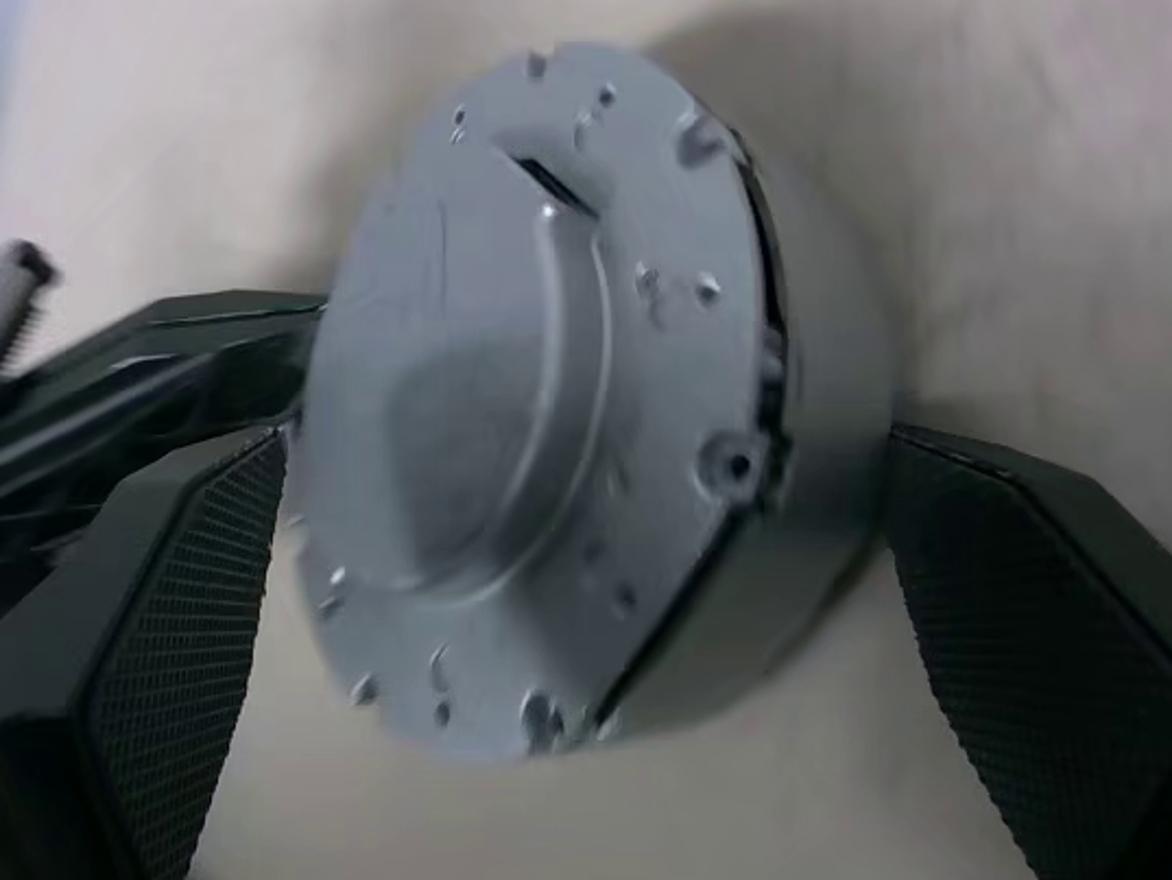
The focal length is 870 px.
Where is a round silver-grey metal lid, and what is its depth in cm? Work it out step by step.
Location: (531, 444)
Opposite edges: (471, 756), (607, 48)
Apparent span = √((607 − 471)² + (756 − 48)²) = 721 px
Actual span ≈ 8.2 cm
Depth = focal length × actual span ÷ apparent span = 870 × 8.2 ÷ 721 = 9.9 cm
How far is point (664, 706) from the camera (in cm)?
9.1
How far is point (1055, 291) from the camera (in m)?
0.095
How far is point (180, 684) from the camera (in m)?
0.070
